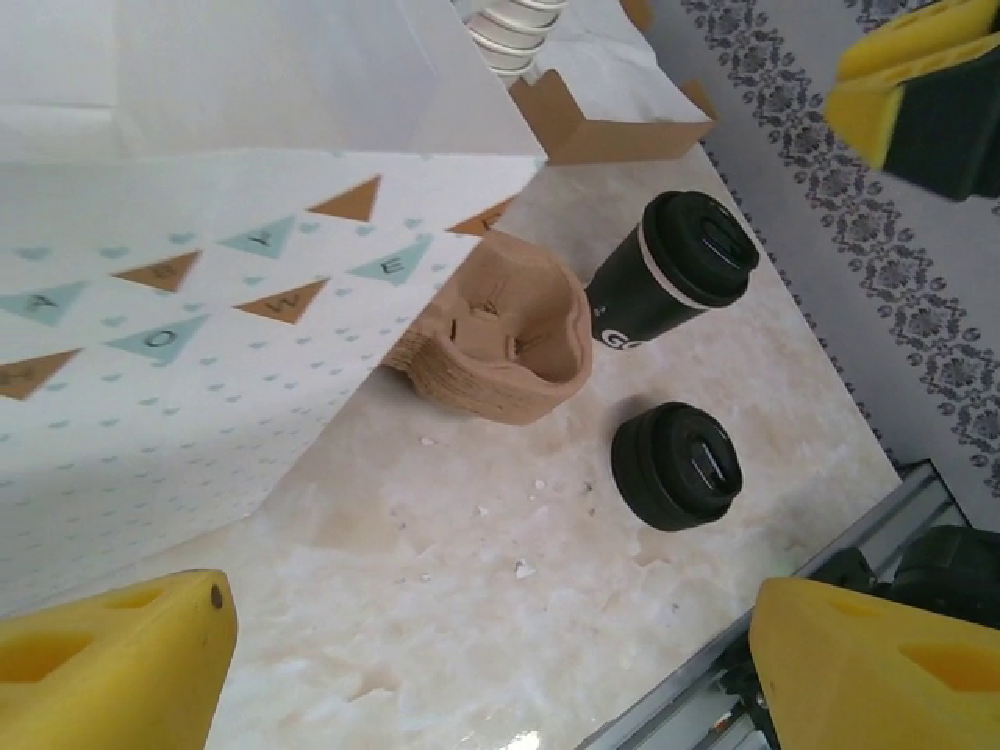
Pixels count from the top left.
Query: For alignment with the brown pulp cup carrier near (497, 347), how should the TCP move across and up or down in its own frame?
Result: right: 0.2 centimetres, then down: 7.8 centimetres
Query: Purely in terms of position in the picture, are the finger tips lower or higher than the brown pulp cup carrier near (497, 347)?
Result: lower
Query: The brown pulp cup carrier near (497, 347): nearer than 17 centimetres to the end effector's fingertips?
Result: no
